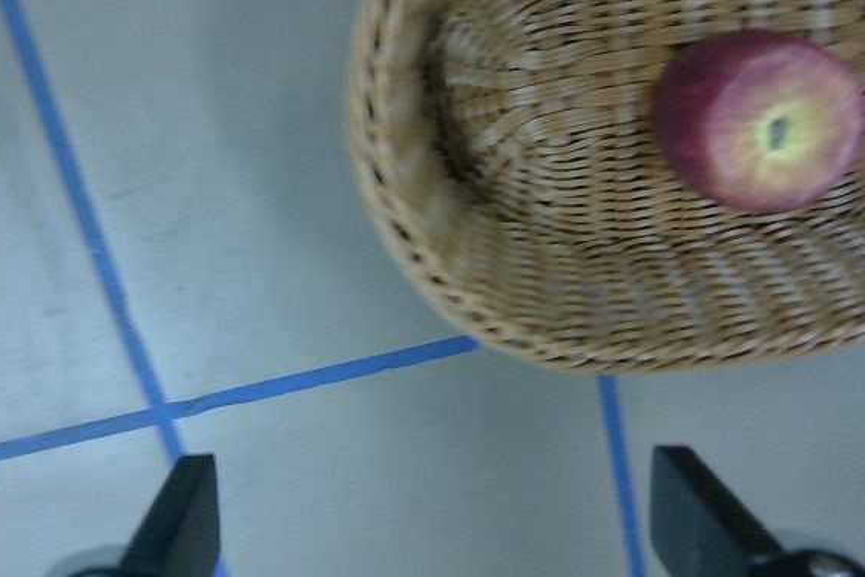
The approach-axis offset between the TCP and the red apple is 12.0 centimeters.
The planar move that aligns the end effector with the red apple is 13.2 centimeters right and 8.3 centimeters up.
